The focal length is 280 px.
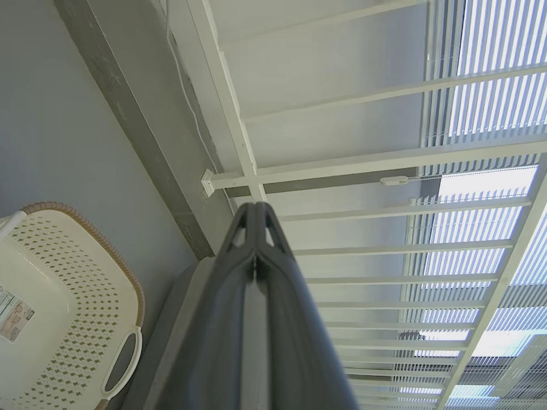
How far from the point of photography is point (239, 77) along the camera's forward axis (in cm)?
90.7

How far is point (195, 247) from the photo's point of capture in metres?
0.909

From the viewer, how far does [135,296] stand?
465 millimetres

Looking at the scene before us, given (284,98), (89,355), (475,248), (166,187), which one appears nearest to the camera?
(89,355)

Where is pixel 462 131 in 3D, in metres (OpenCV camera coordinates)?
(0.555, -0.219, 0.865)

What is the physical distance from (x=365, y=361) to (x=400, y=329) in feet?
1.328

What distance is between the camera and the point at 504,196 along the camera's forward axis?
976 millimetres

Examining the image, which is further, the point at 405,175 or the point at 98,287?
the point at 405,175

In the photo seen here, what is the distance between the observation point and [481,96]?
2.632ft

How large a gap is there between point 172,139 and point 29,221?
440 mm

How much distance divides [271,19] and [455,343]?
5.576 feet

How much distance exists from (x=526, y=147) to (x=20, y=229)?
1.093 meters

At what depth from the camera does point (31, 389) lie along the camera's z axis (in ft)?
1.232

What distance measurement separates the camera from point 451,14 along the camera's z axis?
68.0cm

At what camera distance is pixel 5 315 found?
36.4 centimetres

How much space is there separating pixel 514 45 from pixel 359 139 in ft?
1.512

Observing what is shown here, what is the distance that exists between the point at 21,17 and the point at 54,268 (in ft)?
1.431

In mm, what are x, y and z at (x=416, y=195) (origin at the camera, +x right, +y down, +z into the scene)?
(527, -38, 1088)

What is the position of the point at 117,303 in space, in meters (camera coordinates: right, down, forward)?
(-0.274, 0.174, 0.466)

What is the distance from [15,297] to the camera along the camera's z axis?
38.0 cm

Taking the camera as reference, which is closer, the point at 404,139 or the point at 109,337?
the point at 109,337

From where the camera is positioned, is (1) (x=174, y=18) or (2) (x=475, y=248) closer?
(1) (x=174, y=18)

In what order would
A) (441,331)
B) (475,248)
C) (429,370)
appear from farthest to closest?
(429,370) → (441,331) → (475,248)
